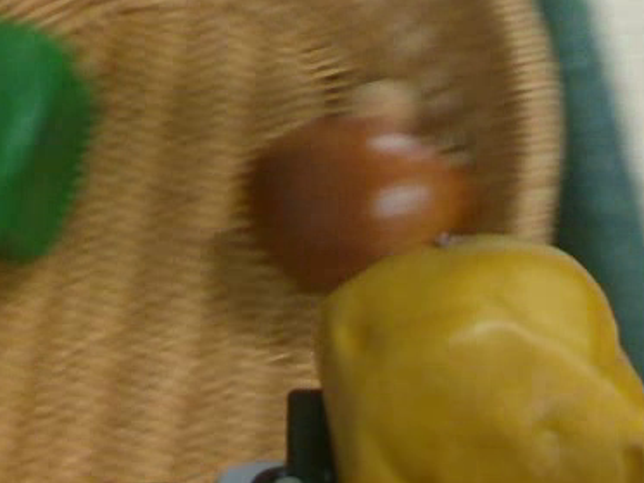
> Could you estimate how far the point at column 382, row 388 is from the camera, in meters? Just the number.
0.139
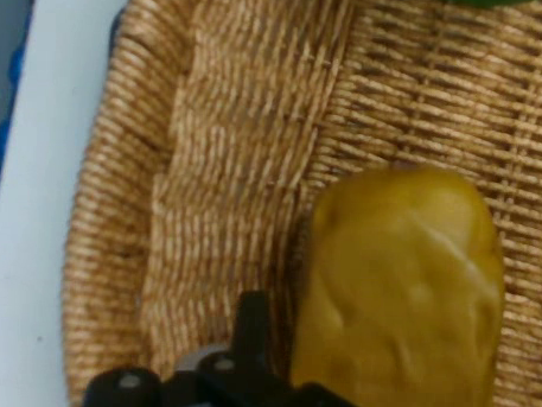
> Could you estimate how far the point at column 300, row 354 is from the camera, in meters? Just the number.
0.182
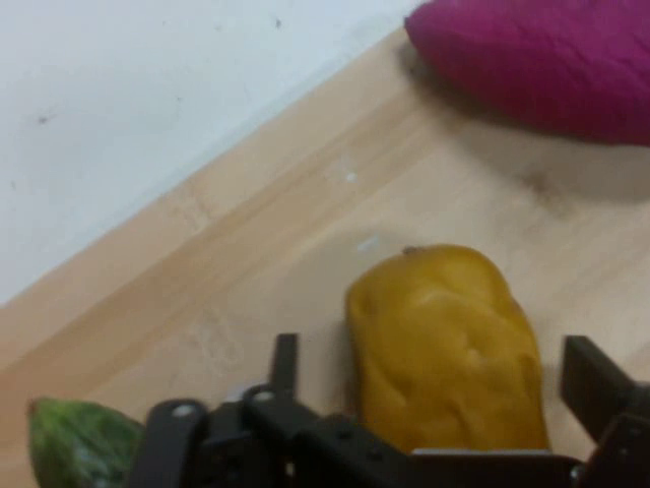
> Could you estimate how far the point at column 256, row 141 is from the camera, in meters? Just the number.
0.229
